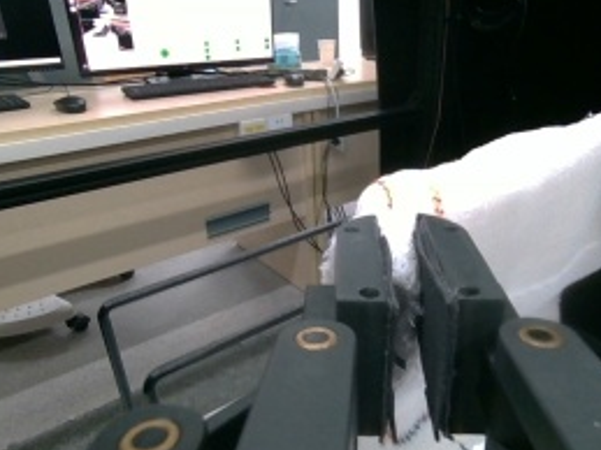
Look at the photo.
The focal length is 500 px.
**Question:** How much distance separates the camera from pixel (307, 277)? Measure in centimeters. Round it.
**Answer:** About 180 centimeters from the camera.

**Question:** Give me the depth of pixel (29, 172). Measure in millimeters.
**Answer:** It's about 1141 millimeters away.

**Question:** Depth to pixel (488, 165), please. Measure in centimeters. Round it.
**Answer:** About 13 centimeters.

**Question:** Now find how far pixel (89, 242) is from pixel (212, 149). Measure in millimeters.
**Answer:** 491 millimeters or so.

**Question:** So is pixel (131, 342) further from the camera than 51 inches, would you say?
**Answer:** Yep.

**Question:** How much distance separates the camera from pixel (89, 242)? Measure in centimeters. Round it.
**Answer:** 131 centimeters, roughly.

